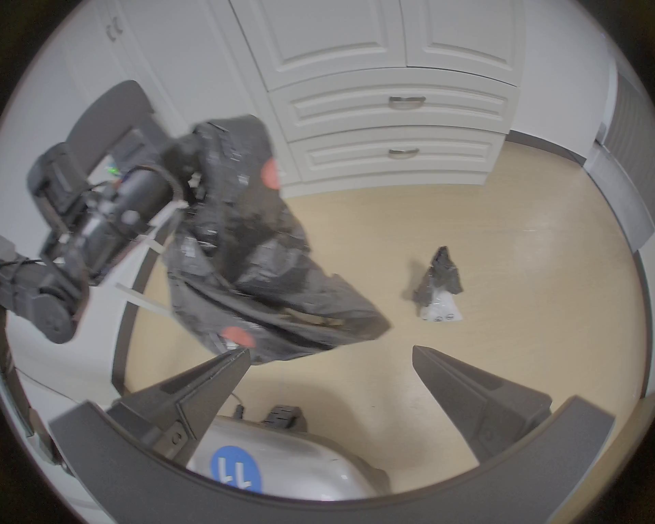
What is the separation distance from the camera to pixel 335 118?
45.6 cm

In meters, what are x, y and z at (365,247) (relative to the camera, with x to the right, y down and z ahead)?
(0.124, -0.050, 0.574)

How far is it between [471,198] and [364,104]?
0.55m

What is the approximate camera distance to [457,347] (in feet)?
1.22

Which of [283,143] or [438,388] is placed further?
[283,143]

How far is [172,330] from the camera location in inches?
23.04

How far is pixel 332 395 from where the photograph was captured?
1.269ft

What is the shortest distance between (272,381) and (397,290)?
0.44 metres

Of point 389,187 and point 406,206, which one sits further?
point 389,187

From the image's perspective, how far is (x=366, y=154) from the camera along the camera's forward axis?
566mm

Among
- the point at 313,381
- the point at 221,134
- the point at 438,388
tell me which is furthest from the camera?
the point at 313,381

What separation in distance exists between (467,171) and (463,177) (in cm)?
3.7

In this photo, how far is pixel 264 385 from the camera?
16.87 inches

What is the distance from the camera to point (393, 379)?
376 millimetres

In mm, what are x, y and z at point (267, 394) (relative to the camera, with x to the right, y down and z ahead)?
(-168, 372, 414)

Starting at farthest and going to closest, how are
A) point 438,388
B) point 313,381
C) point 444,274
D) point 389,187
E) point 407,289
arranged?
point 389,187, point 407,289, point 313,381, point 444,274, point 438,388

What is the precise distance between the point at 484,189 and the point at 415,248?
49.0 centimetres

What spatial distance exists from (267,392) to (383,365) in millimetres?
329

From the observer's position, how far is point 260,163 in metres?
0.15

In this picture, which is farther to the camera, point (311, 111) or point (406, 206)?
point (406, 206)

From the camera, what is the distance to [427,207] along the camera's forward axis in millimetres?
598

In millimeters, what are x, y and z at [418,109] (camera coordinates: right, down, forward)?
(274, -459, 391)

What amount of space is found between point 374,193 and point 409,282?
1.299 ft
